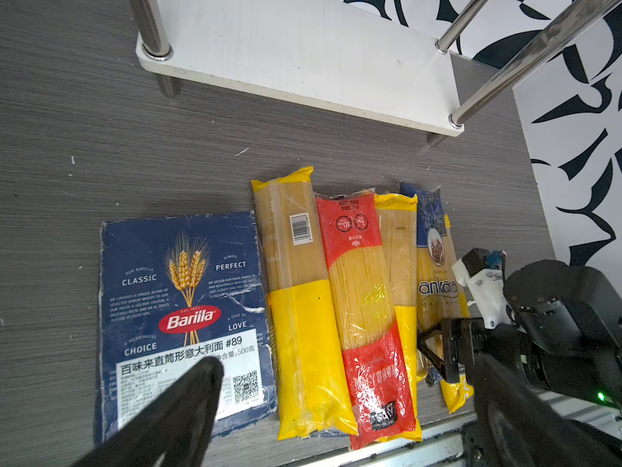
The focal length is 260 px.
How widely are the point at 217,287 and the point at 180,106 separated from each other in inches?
10.21

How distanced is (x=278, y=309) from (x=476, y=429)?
1.176 feet

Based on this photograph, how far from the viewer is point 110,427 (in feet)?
0.757

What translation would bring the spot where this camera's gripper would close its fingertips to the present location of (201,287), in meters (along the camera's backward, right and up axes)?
(-0.175, -0.116, -0.002)

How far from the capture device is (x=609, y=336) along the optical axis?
0.172 meters

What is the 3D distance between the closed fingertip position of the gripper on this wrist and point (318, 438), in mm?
307

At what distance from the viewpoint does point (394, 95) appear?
0.423 meters

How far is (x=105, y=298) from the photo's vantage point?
0.253 metres

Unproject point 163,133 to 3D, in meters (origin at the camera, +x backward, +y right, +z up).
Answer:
(-0.371, -0.194, 0.126)

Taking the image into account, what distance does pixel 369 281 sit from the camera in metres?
0.336

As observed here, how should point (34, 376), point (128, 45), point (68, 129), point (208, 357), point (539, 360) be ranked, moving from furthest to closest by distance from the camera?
point (128, 45) → point (68, 129) → point (34, 376) → point (539, 360) → point (208, 357)

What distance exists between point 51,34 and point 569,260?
1.013m

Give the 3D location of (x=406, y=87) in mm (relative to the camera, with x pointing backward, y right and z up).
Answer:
(-437, 171, 242)

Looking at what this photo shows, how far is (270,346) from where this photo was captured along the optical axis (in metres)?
0.281

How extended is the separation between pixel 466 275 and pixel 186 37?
45.1 cm

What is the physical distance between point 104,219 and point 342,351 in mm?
311

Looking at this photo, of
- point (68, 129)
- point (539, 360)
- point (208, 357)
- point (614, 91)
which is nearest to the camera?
point (208, 357)

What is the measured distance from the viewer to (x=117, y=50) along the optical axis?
380mm

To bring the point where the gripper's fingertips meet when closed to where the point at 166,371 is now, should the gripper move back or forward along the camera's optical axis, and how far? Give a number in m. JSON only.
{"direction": "forward", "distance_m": 0.151}

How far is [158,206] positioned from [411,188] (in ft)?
1.178

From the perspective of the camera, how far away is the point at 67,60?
360 mm

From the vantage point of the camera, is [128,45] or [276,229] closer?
[276,229]

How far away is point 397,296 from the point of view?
1.146 ft

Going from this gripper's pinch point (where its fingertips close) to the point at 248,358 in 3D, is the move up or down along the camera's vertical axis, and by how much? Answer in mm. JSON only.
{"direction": "down", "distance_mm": 66}

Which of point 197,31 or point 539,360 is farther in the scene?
point 197,31

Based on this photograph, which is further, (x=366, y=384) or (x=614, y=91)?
(x=614, y=91)

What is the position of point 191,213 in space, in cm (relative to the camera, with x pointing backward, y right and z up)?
(-35.8, -15.2, 2.5)
